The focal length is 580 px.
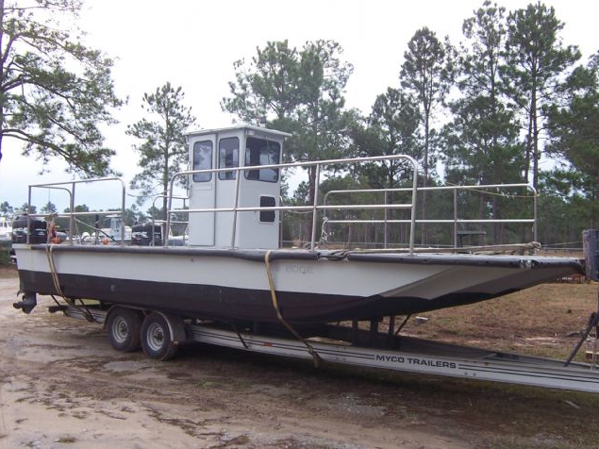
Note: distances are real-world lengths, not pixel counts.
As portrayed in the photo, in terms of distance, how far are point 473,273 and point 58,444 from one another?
12.1 ft

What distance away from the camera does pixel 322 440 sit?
475cm

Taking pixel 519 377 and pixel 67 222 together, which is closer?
pixel 519 377

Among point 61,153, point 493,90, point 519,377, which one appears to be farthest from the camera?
point 493,90

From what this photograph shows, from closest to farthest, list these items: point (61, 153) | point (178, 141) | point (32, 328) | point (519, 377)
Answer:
point (519, 377)
point (32, 328)
point (61, 153)
point (178, 141)

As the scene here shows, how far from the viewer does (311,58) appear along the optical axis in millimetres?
30213

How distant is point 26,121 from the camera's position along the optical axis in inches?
949

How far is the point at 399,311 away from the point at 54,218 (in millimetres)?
6088

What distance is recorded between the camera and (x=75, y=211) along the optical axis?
30.8 feet

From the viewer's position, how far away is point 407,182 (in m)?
29.3

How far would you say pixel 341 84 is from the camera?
32783mm

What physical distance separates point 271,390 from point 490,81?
89.4ft

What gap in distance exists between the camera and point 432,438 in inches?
189

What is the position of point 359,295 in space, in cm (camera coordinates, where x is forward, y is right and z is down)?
(552, 58, 68)

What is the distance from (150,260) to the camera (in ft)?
24.2

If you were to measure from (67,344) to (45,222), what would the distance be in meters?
2.06

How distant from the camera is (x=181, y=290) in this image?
701cm

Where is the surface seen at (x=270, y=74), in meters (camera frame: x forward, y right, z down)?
(30.73, -1.55, -7.95)

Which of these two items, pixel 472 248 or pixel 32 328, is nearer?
pixel 472 248

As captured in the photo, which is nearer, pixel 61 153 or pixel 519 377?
pixel 519 377

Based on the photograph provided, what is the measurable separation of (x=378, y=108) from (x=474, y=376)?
97.0ft

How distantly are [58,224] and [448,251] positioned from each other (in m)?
10.7

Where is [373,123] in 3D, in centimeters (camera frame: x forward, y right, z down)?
(3307, 422, -581)
